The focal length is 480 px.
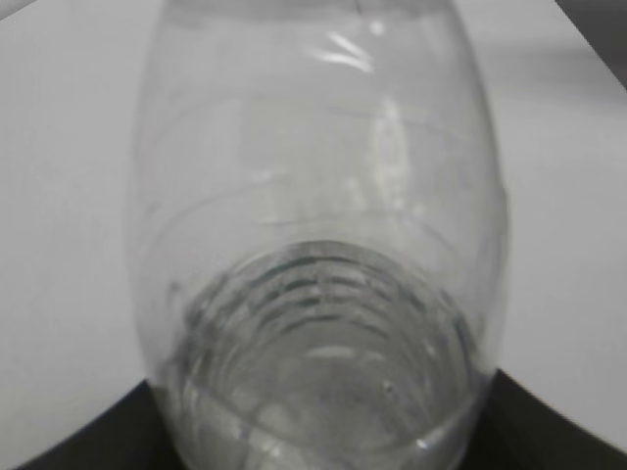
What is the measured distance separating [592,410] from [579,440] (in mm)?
92

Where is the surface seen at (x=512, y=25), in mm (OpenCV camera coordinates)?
(172, -167, 420)

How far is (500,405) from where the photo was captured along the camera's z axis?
81 millimetres

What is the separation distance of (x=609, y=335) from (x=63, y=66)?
39.4 cm

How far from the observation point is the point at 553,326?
17.4 centimetres

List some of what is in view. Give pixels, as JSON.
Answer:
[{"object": "bottle", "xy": [324, 263]}]

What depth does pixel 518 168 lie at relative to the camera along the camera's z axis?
26.2 centimetres

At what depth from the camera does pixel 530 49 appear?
0.38 metres

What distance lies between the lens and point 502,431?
7.5cm

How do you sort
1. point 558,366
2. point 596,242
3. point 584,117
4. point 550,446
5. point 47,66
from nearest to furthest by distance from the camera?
point 550,446 → point 558,366 → point 596,242 → point 584,117 → point 47,66

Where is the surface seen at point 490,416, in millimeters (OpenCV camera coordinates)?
(29, 32, 79)

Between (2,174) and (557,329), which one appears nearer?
(557,329)

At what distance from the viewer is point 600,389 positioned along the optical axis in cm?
15.3

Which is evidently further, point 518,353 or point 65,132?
point 65,132

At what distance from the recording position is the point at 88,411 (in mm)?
159

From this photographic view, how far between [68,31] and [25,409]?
1.255ft

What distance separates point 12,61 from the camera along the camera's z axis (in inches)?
15.33
